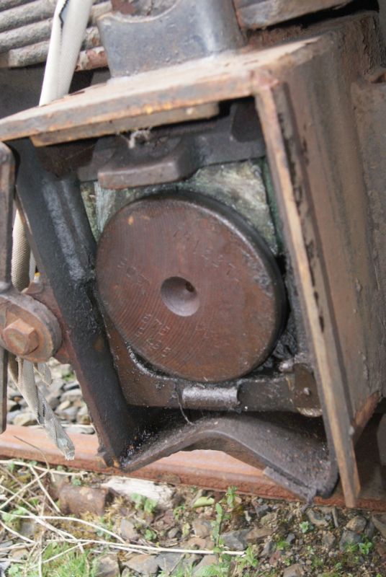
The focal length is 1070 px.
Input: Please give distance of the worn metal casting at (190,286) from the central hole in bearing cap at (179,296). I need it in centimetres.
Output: 1.0 cm
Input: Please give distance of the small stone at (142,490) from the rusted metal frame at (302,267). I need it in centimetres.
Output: 51.1 cm
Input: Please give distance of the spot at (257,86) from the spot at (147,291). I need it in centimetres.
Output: 17.9 cm
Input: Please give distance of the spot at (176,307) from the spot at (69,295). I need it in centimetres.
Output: 9.3 cm
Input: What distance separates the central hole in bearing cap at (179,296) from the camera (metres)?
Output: 0.725 m
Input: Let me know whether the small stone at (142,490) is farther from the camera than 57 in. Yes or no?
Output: No
